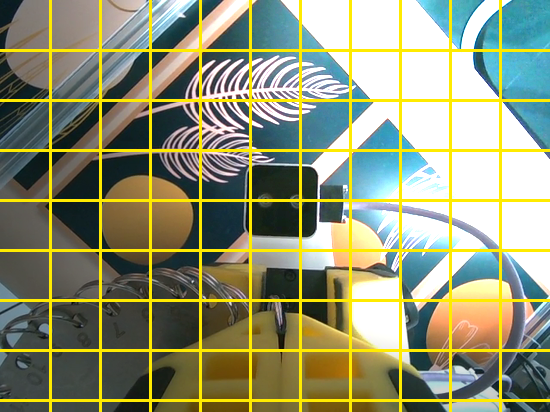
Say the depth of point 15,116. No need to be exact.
Point 15,116 sits about 580 mm away.
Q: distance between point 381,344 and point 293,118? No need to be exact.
The distance is about 618 mm.
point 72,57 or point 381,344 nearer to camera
The closer one is point 381,344.
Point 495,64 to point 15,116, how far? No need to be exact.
I get 2510 mm.
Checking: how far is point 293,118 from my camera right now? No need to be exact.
Around 685 mm.
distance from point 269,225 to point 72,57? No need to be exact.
Best guess: 575 mm.
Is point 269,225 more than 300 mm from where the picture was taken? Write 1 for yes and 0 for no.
0
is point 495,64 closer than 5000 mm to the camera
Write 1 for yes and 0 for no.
1
